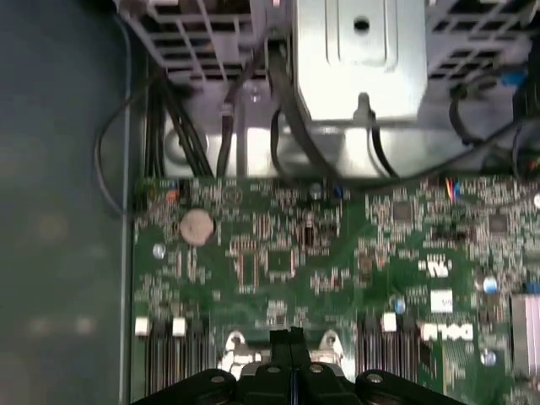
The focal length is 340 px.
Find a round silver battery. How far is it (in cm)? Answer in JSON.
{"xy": [197, 225], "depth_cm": 19.6}
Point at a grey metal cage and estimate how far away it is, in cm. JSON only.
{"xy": [359, 60], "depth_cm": 12.3}
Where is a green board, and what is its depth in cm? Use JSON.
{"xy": [271, 261], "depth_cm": 20.0}
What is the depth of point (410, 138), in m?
0.217
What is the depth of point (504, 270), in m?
0.198
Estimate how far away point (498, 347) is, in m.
0.196
